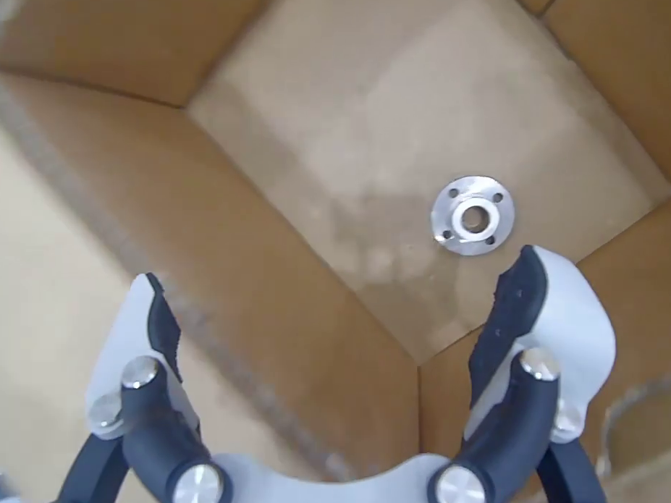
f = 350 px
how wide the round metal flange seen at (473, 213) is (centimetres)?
5.8 centimetres.
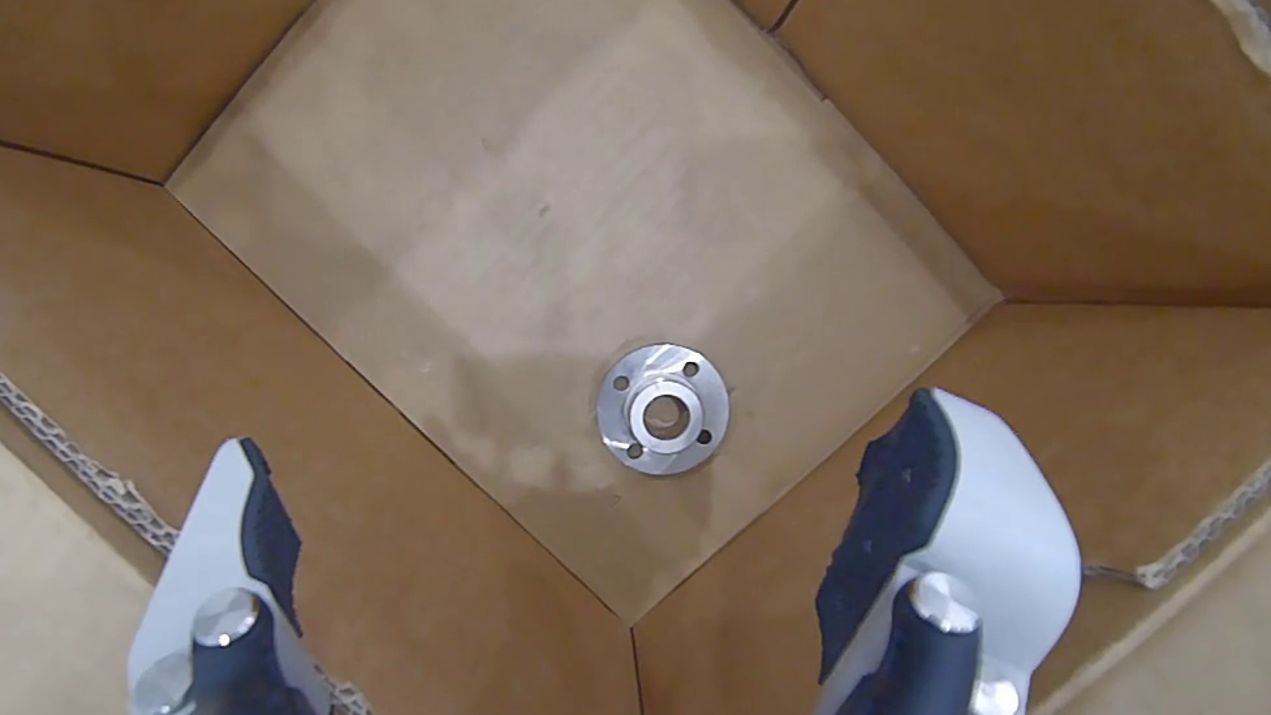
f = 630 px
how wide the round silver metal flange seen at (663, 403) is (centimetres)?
5.7 centimetres.
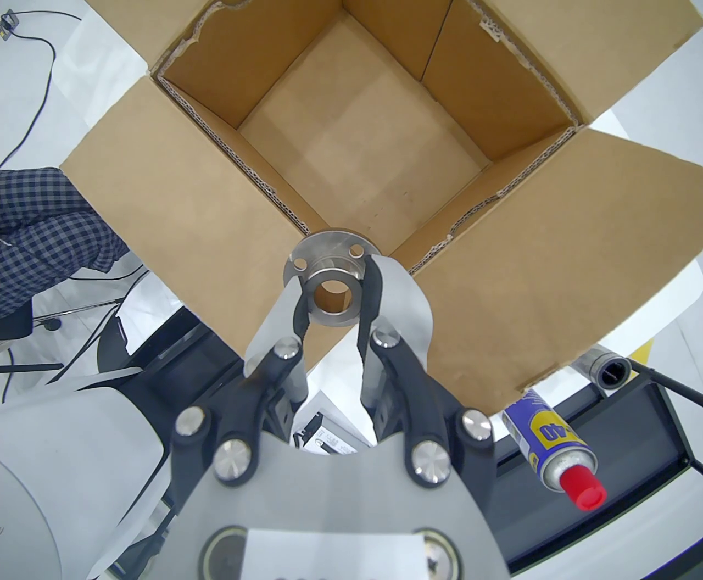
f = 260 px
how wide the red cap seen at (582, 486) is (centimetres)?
4.5 centimetres.
